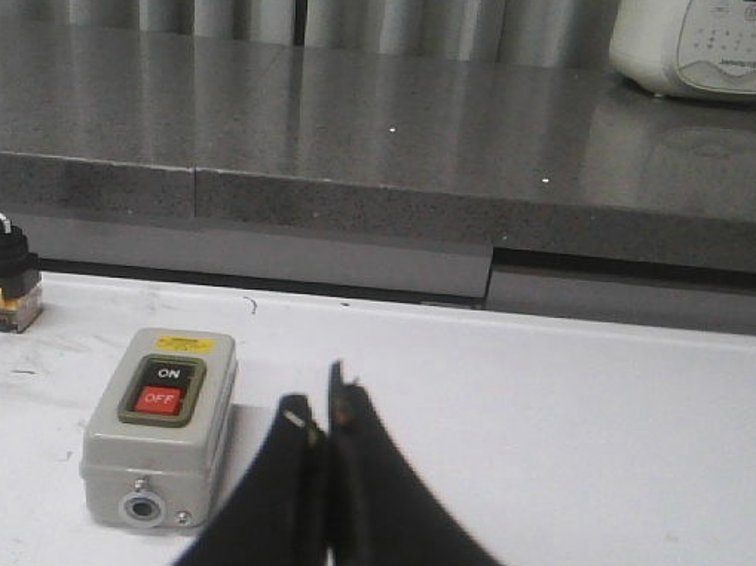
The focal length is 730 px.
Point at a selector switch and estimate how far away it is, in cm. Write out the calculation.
Position in the image: (9, 277)
Edges: (9, 219), (9, 330)
Span in pixels = 330 - 219 = 111 px
True span: about 7.4 cm
Distance = focal length * true span / span in pixels = 730 * 7.4 / 111 = 48.7 cm
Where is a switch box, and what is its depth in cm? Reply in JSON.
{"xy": [158, 428], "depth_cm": 32.5}
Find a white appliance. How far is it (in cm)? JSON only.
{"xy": [710, 12], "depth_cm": 79.8}
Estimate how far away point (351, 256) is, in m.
0.56
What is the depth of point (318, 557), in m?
0.09
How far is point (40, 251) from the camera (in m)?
0.57
